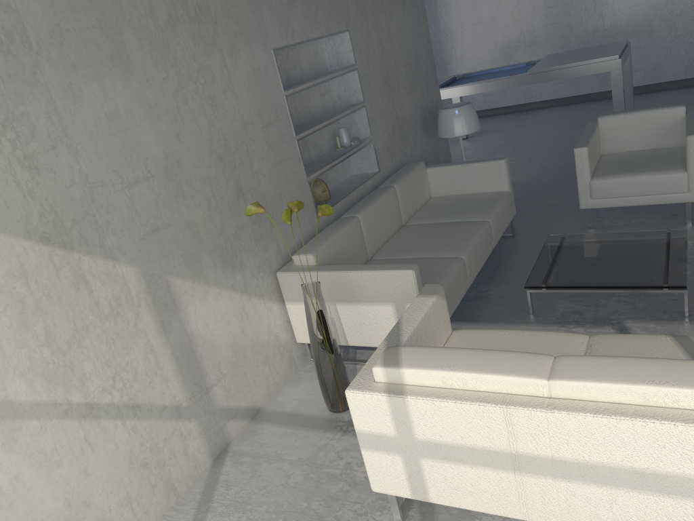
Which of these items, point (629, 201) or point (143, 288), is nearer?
point (143, 288)

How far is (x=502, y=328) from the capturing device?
3.29 m

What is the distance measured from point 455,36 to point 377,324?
6813 mm

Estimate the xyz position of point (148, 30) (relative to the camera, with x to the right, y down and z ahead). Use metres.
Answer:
(-0.84, -0.96, 2.53)

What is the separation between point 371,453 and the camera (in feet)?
6.80

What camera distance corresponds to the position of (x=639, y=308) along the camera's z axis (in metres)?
3.15

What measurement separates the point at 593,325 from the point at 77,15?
8.97ft

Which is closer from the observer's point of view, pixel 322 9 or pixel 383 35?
pixel 322 9

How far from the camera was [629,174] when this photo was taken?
398 cm

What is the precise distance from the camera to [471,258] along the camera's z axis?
11.4 feet

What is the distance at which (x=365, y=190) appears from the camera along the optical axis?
4.17m

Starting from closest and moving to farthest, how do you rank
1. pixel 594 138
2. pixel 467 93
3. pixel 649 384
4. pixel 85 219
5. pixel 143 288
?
pixel 649 384 → pixel 85 219 → pixel 143 288 → pixel 594 138 → pixel 467 93

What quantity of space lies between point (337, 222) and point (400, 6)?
2.20 m

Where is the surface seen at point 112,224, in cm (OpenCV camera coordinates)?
(-92, -14, 235)

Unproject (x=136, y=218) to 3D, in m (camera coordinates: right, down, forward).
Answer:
(-0.86, -0.17, 2.45)

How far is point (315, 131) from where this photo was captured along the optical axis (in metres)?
3.62

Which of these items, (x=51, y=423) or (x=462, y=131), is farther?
(x=462, y=131)

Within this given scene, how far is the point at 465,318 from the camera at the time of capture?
3485mm

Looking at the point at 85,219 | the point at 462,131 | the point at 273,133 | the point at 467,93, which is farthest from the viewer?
the point at 467,93

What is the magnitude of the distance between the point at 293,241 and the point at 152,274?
40.7 inches

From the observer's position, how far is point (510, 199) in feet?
14.0

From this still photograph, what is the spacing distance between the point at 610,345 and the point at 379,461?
0.97 meters

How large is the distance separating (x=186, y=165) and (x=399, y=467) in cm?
159
